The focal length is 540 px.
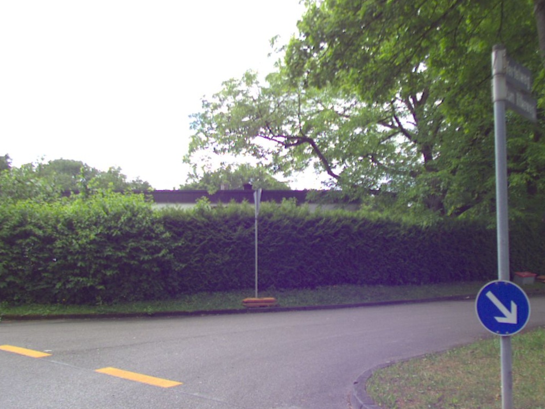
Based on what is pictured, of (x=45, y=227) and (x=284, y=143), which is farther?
(x=284, y=143)

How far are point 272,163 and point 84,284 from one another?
1432 cm

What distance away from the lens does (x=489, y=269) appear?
18544mm

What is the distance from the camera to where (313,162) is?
28392mm

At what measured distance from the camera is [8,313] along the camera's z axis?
1303 centimetres

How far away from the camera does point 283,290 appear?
50.4ft

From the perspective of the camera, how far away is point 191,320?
39.5 ft

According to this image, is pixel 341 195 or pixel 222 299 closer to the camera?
pixel 222 299

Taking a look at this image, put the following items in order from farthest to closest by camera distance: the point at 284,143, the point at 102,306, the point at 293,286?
1. the point at 284,143
2. the point at 293,286
3. the point at 102,306

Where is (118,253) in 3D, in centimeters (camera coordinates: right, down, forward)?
(-379, 117, 1320)

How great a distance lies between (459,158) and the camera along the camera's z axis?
687 inches

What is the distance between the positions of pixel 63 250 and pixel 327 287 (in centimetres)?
742

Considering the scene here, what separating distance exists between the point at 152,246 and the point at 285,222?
382cm

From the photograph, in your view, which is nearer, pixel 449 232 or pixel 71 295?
pixel 71 295

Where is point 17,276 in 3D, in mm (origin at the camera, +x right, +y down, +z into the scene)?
(-6515, 1790, 13646)

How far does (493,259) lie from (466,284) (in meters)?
1.50

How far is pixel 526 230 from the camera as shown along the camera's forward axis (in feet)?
62.3

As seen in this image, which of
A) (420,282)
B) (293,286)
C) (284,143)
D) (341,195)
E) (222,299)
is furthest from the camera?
(284,143)

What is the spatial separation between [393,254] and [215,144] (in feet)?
35.2

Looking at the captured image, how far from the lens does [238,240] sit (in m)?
14.7

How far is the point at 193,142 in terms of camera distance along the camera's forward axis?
25477 mm

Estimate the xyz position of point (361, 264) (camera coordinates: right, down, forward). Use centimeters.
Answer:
(272, 178, 1655)

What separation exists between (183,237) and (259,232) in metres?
2.10
